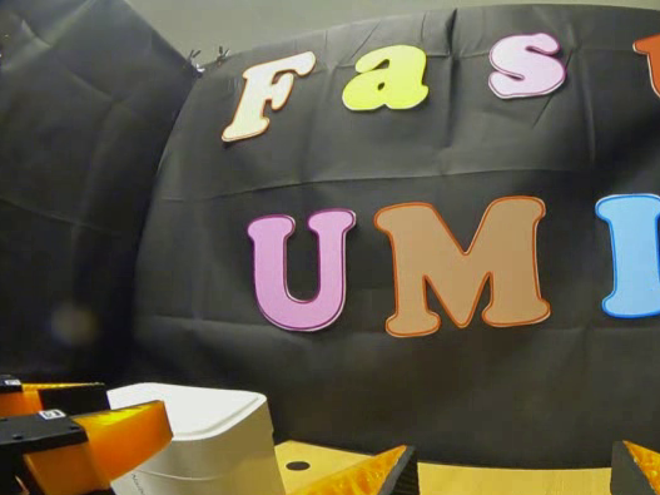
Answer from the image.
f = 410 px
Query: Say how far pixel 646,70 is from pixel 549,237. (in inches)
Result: 23.2 inches
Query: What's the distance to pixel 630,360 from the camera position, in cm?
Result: 59.4 centimetres
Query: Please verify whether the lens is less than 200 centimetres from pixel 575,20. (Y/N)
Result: Y
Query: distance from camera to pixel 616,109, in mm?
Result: 728 millimetres
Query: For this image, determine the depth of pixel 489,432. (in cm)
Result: 70.6 centimetres
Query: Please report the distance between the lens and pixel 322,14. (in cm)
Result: 165.6 centimetres
